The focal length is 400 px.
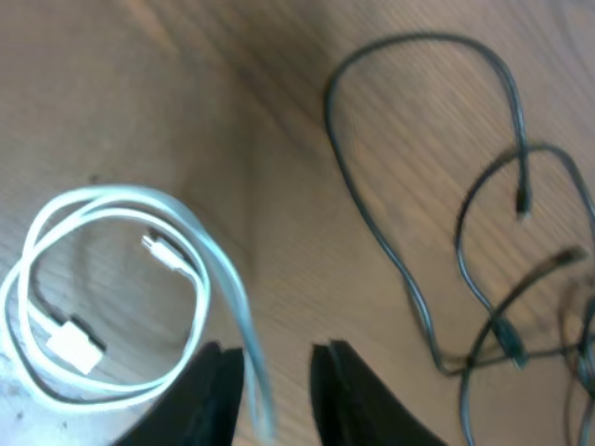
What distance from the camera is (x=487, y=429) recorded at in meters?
0.312

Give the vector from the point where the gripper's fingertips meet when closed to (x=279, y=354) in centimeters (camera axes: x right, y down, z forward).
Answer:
(-0.5, 4.6, 14.8)

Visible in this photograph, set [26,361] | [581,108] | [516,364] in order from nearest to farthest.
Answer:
[26,361], [516,364], [581,108]

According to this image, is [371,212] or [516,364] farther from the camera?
[516,364]

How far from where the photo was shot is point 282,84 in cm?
24.4

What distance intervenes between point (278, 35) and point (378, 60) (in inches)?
2.85

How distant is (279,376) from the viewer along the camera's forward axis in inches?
9.57

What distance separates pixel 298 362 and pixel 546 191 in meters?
0.248

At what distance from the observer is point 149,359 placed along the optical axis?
21.2 centimetres

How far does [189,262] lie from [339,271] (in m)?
0.095

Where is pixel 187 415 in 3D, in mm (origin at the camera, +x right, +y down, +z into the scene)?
(-17, 30, 62)

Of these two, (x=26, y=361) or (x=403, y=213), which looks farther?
(x=403, y=213)

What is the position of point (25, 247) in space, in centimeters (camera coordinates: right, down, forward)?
(-13.4, 1.2, 18.9)

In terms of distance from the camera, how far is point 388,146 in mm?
276

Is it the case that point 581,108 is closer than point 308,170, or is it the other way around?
point 308,170

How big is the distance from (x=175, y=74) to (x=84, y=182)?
76 mm

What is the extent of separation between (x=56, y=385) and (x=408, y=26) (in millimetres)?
308

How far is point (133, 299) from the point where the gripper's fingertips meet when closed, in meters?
0.140

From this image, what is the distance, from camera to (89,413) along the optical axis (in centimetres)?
20.0

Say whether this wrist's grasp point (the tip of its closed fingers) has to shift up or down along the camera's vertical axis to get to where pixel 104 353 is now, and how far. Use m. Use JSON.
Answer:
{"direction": "down", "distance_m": 0.034}

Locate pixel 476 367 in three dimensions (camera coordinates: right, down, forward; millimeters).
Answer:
(134, 108, 307)

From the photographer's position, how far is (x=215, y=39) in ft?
0.747

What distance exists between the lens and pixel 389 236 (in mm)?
276

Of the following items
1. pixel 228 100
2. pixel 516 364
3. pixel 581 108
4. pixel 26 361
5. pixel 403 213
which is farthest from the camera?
pixel 581 108

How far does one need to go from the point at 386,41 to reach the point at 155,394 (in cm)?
26.3

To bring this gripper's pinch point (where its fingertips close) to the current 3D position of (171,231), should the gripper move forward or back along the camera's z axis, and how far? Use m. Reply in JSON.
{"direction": "forward", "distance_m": 0.122}

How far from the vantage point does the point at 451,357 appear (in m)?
0.298
